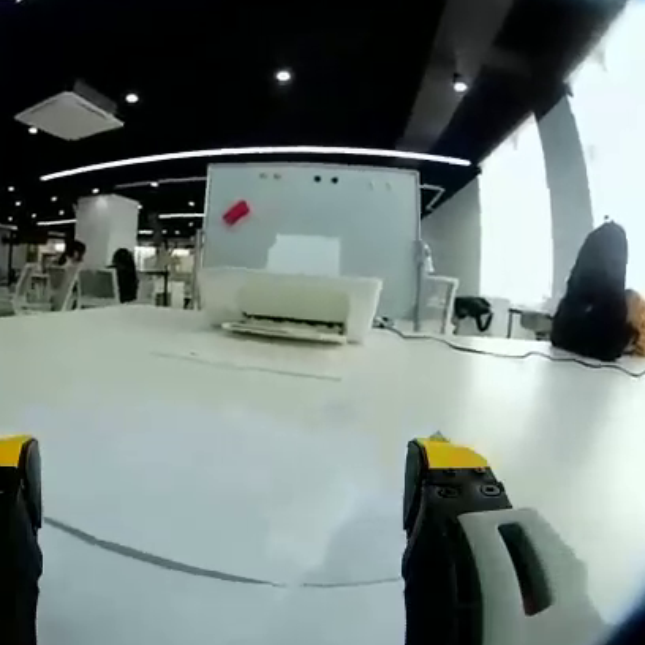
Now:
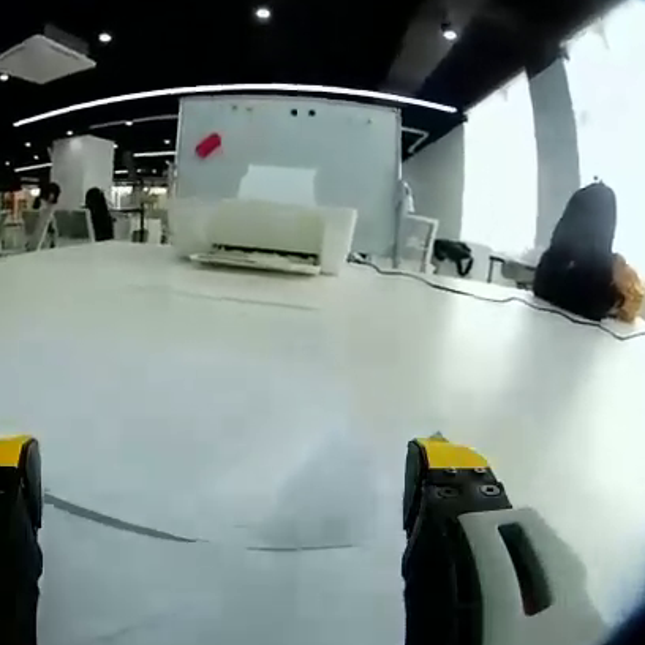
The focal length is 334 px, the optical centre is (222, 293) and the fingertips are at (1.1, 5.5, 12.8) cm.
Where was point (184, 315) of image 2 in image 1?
[213, 382]
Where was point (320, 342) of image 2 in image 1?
[344, 406]
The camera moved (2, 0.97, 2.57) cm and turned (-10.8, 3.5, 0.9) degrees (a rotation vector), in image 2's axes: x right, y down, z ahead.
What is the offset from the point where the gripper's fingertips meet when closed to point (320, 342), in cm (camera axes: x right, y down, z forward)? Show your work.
In image 1: (344, 406)
Lens distortion: too large to triangulate
Estimated depth ≈ 30.2 cm
Right of the camera ≈ 9.2 cm
Down from the camera ≈ 4.6 cm
From the fingertips = (right, down, depth) - fingertips = (9.2, 4.6, 30.2) - (1.1, 5.5, 12.8) = (8.1, -0.9, 17.4) cm
Would closing now pinch that exact spot? no
